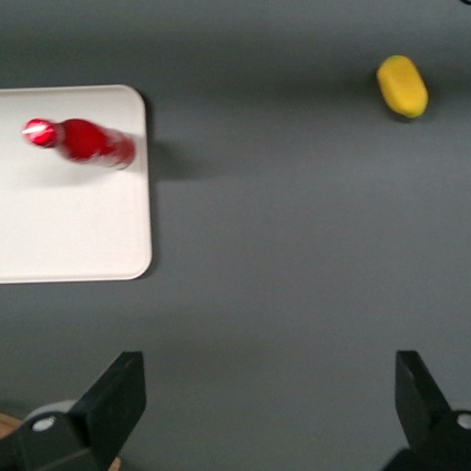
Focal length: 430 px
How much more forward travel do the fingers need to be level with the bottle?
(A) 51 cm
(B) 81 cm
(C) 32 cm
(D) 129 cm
(C)
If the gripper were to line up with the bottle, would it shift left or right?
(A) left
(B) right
(A)
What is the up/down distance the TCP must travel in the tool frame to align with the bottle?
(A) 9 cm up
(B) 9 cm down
(A)
